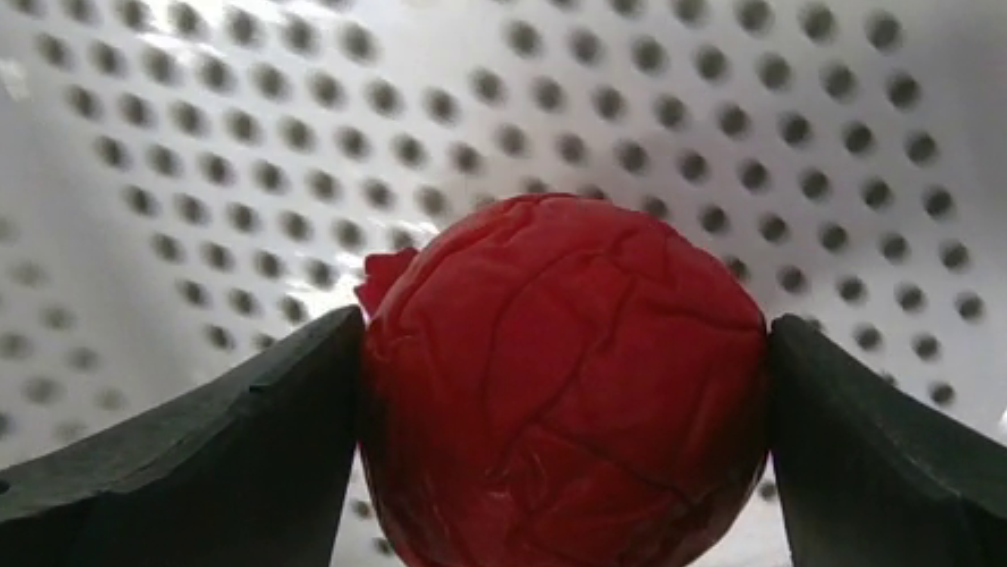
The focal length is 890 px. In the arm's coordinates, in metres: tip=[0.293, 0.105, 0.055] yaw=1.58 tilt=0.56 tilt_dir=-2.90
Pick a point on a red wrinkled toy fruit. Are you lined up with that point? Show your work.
Red wrinkled toy fruit: pixel (565, 400)
Spot straight below the gripper: (561, 334)
Error right in the picture ≈ 0.006 m
Error up in the picture ≈ 0.005 m, ignoring height (the point only appears below the landing spot because of the viewpoint)
Picture right, in the arm's axes = (cos(yaw), sin(yaw)) = (cos(1.58), sin(1.58)) = (-0.009, 1.000)
Picture up, in the arm's axes = (-sin(yaw), cos(yaw)) = (-1.000, -0.009)
Move = error right * picture right + error up * picture up = 0.006 * (-0.009, 1.000) + 0.005 * (-1.000, -0.009) = (-0.005, 0.006) m
New position = tip + move = (0.293, 0.105) + (-0.005, 0.006) = (0.288, 0.111) m
Length of the move = sqrt((-0.005)^2 + 0.006^2) = 0.008 m
Lined up (within 0.02 m)? 0.008 < 0.02, so yes
